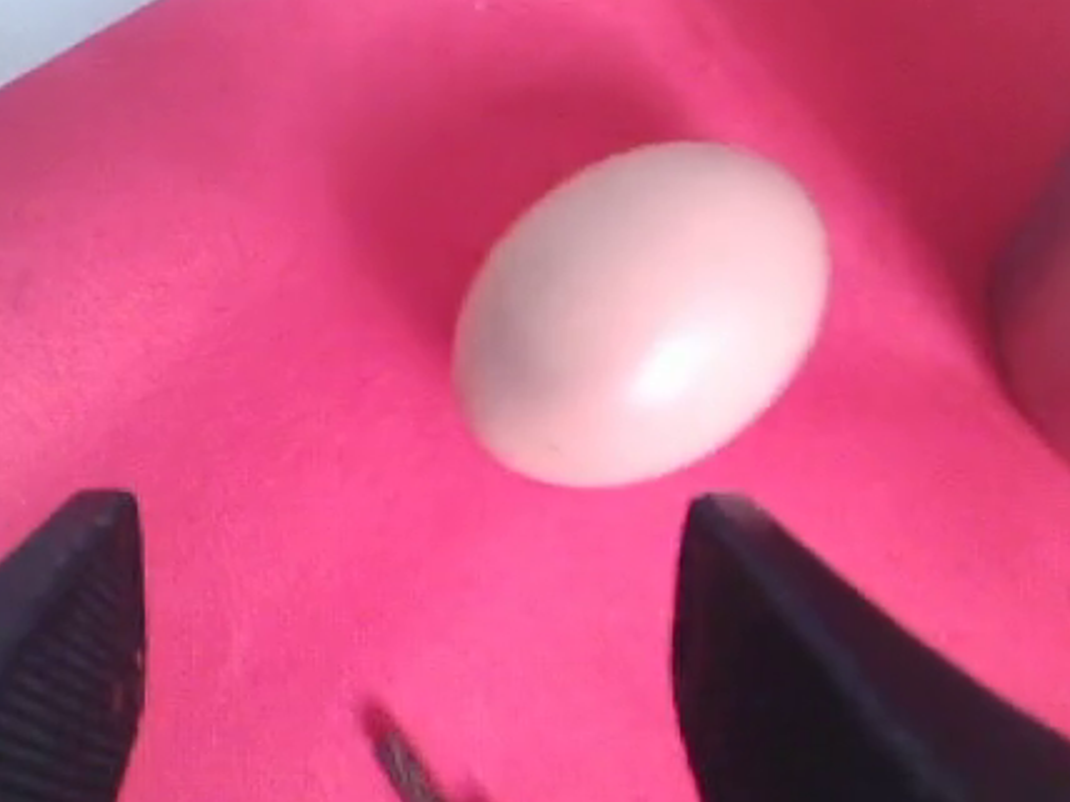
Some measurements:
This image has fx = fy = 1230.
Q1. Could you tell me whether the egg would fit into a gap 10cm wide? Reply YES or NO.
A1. YES

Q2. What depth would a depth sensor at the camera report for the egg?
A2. 16.5cm

